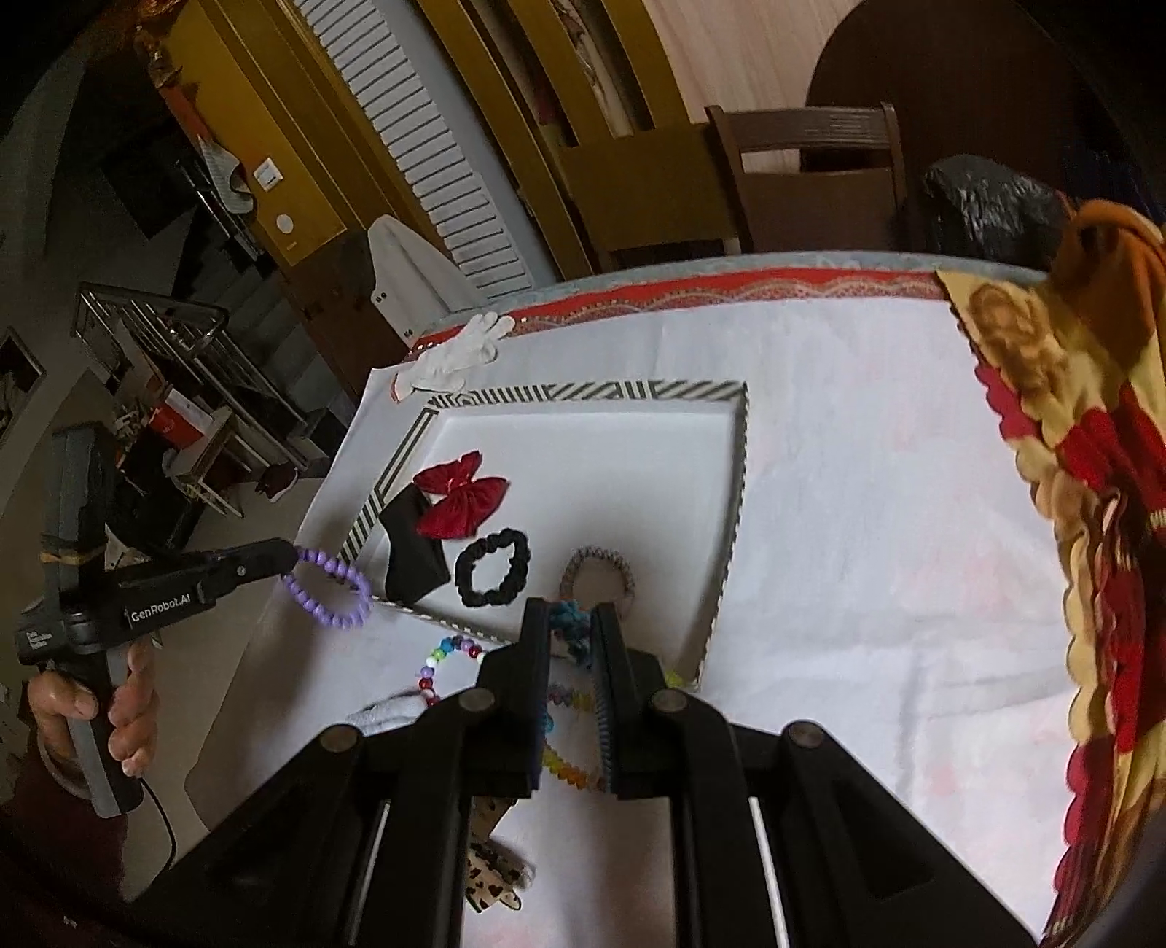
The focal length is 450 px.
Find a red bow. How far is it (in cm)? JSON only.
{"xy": [455, 518], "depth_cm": 35.7}
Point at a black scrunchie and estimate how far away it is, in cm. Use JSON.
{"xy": [463, 571], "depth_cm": 33.9}
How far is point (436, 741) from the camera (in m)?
0.062
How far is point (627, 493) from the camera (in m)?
0.338
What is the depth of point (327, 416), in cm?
213.6
